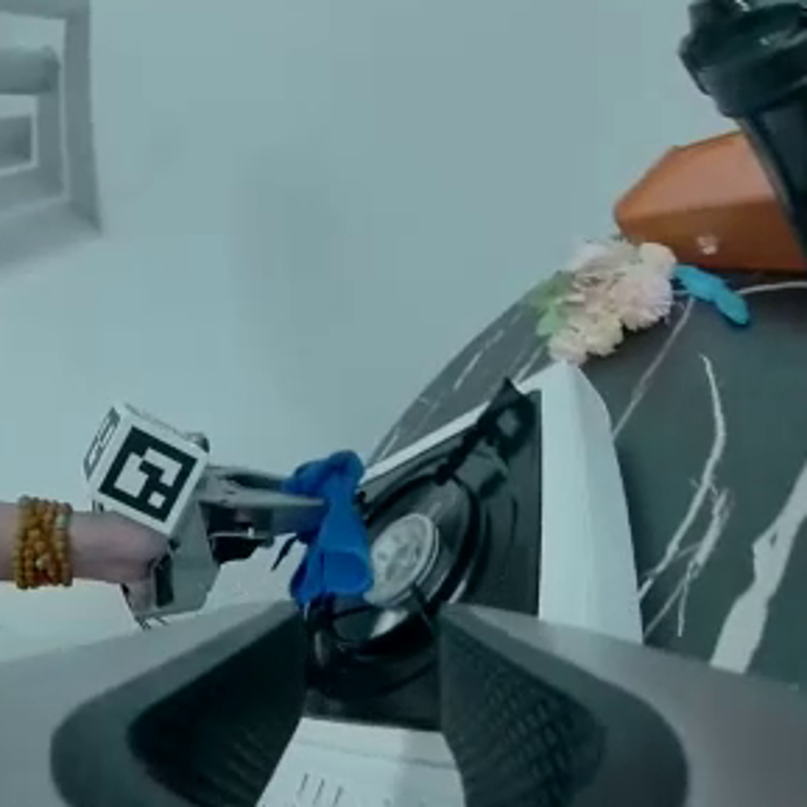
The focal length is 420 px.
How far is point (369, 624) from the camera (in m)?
0.243
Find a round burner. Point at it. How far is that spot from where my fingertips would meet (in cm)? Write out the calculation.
Where the fingertips would meet: at (347, 604), depth ≈ 10.7 cm
Round burner: at (403, 554), depth ≈ 26.8 cm
Ahead = object depth - fingertip depth = 26.8 - 10.7 = 16.1 cm
Right of the fingertips ≈ 2.7 cm
Down from the fingertips ≈ 4.4 cm
Total distance = √(ahead² + right² + down²) = √(16.1² + 2.7² + 4.4²) = 16.9 cm
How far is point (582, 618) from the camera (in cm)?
14.9
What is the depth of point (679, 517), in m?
0.217
